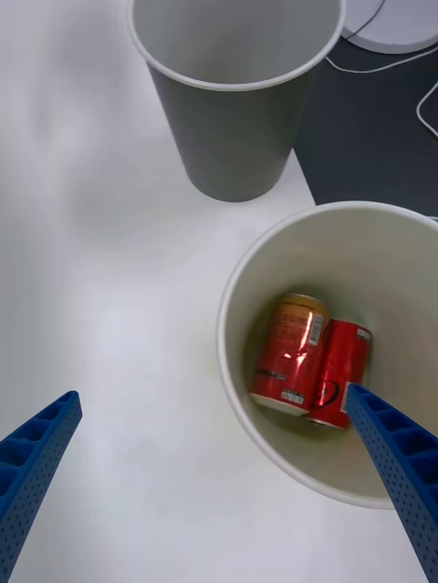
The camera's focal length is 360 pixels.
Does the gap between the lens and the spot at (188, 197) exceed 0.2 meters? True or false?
True
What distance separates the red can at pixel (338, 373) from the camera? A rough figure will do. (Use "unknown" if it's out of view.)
0.37 meters
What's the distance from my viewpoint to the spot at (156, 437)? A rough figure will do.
0.45 meters
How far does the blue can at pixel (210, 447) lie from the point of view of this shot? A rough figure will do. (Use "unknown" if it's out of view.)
unknown
